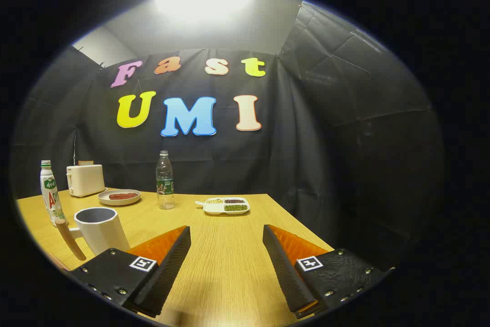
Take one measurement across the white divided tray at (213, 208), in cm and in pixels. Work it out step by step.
Actual size ≈ 15.0 cm
Opposite edges: (203, 206), (249, 205)
Apparent size = sqrt((249 - 203)^2 + (206 - 205)^2) = 46 px
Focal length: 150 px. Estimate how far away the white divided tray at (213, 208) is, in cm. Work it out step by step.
Distance = focal length * actual size / apparent size = 150 * 15.0 / 46 = 48.9 cm
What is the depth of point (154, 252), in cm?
8.4
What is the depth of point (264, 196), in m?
0.640
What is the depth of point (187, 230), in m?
0.137
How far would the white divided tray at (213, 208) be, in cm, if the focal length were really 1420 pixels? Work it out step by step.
Distance = focal length * actual size / apparent size = 1420 * 15.0 / 46 = 463.0 cm
